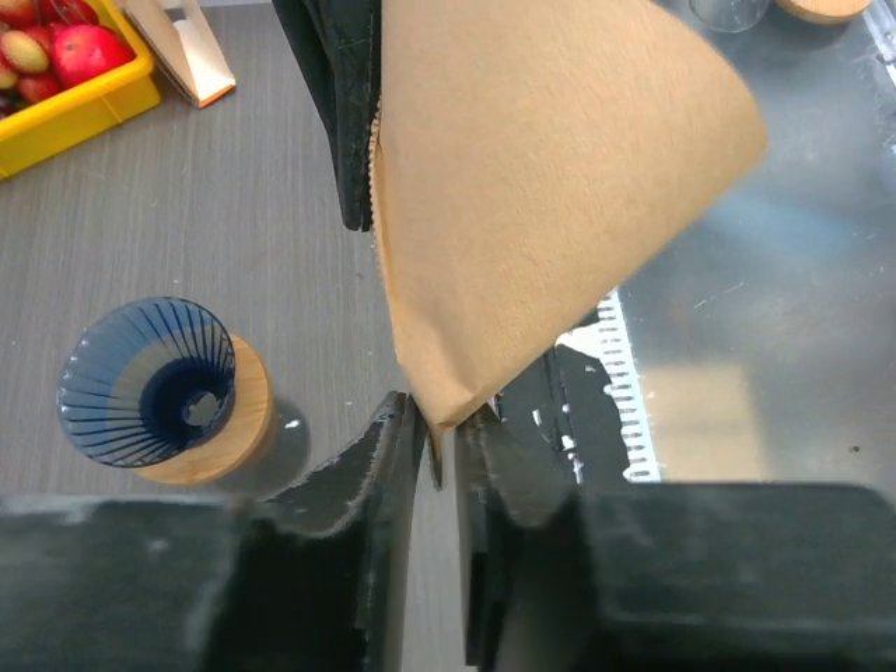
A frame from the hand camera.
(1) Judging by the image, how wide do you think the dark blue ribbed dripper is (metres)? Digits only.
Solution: 0.095
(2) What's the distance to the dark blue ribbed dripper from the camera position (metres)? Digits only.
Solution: 0.334
